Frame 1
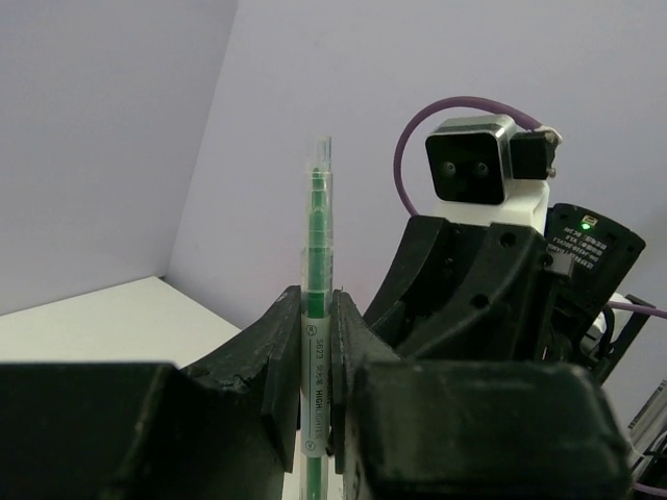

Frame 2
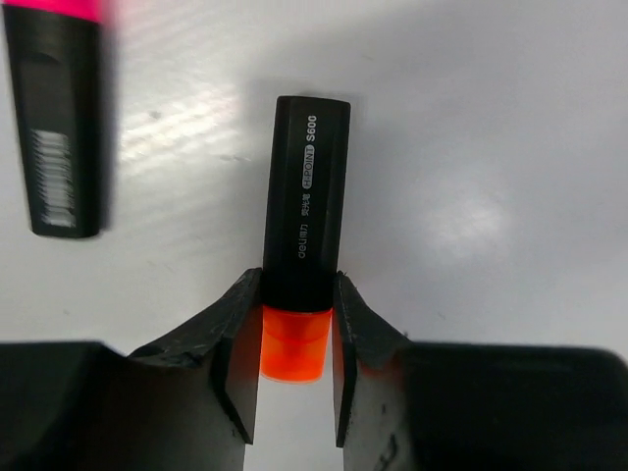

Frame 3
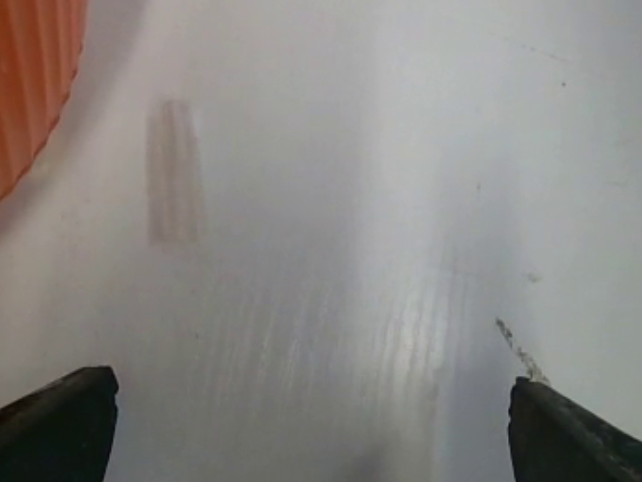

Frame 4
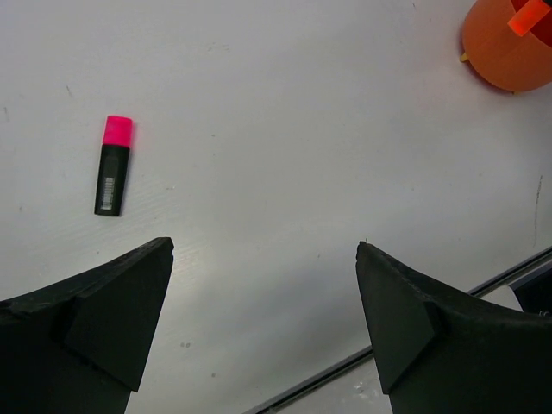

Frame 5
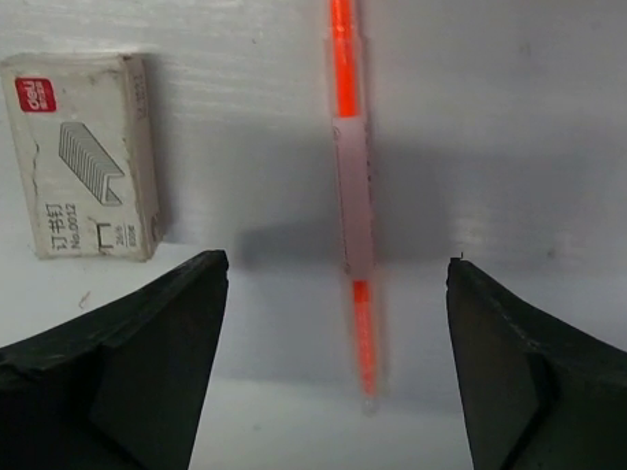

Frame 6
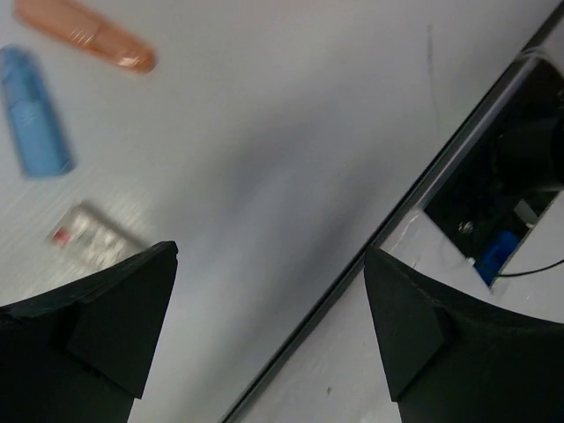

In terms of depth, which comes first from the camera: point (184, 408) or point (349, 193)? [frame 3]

Point (184, 408).

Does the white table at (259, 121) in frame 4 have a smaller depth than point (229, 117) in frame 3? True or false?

False.

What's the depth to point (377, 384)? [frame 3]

~0.167 metres.

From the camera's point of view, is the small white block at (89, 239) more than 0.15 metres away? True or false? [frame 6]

True.

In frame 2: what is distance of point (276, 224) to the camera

~0.133 metres.

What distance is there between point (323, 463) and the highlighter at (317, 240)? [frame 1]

~0.076 metres.

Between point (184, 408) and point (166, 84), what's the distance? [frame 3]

~0.078 metres.

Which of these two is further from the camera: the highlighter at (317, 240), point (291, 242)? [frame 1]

Point (291, 242).

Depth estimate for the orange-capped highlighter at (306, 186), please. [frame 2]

~0.129 metres.

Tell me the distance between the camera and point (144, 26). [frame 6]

~0.245 metres.

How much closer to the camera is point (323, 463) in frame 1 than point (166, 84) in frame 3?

0.041 metres.

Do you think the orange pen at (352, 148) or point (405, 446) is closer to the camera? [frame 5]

The orange pen at (352, 148).

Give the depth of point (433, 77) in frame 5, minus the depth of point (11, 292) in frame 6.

-0.088 metres.

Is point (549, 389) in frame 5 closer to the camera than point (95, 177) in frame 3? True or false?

True.

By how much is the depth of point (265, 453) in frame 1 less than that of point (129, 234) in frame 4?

0.267 metres.

